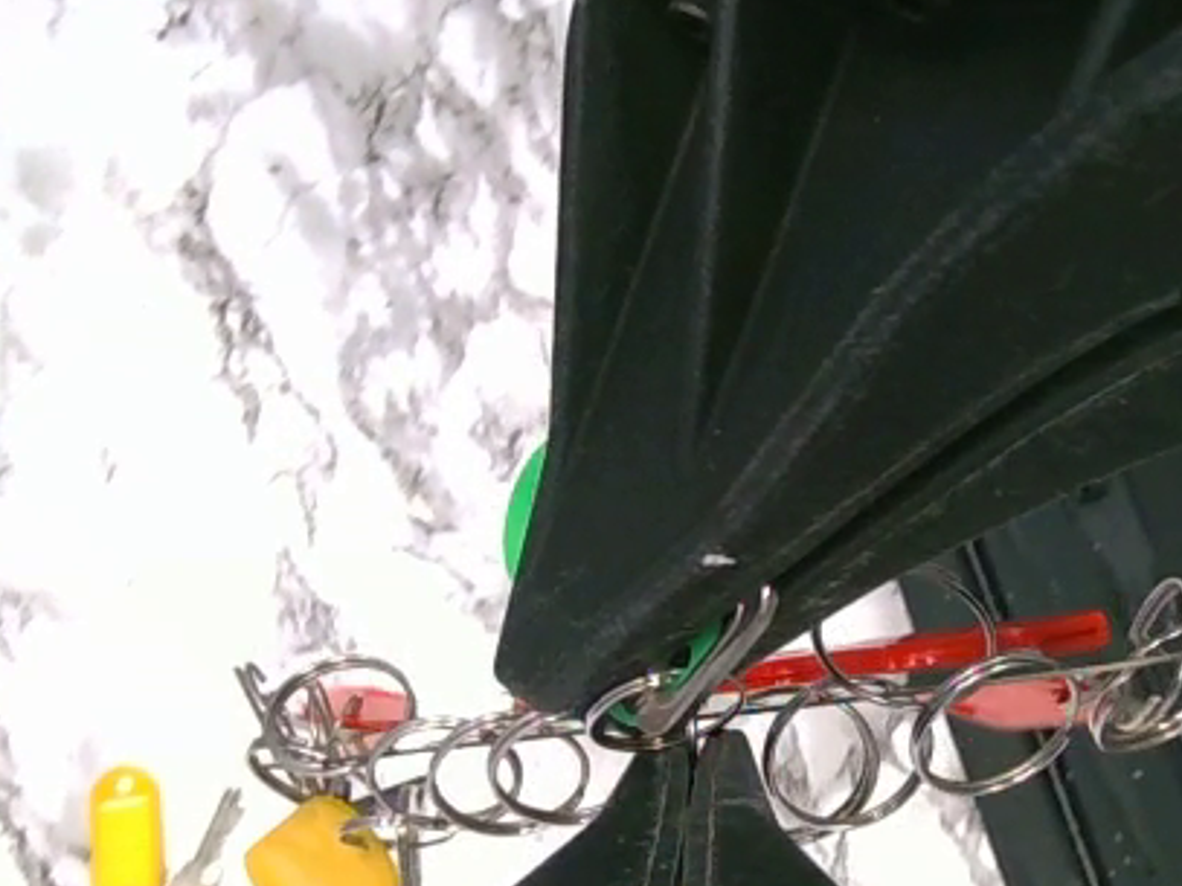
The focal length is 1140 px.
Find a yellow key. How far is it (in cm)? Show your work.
Position in the image: (123, 803)
Endpoints: (91, 842), (164, 842)
Size in the image = 164 − 91 = 73 px
Actual size ≈ 2.3 cm
Depth = focal length × actual size ÷ size in the image = 1140 × 2.3 ÷ 73 = 35.9 cm
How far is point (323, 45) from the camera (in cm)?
43.4
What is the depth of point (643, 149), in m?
0.115
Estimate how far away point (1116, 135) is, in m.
0.065
